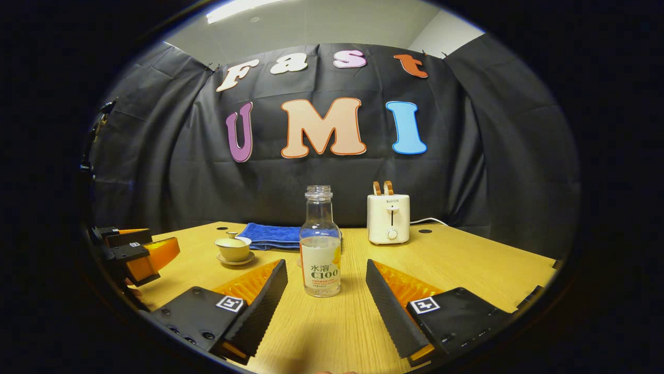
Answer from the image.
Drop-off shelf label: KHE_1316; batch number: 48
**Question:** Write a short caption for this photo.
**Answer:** A gripper faces a tabletop set with household items in front of a dark curtain with colourful letters.

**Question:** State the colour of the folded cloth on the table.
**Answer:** The folded cloth is blue.

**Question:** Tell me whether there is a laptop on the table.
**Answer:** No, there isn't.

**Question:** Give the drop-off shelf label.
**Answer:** KHE_1316

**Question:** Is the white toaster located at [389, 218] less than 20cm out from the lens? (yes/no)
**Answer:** No.

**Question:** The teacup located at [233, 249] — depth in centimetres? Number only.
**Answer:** 29

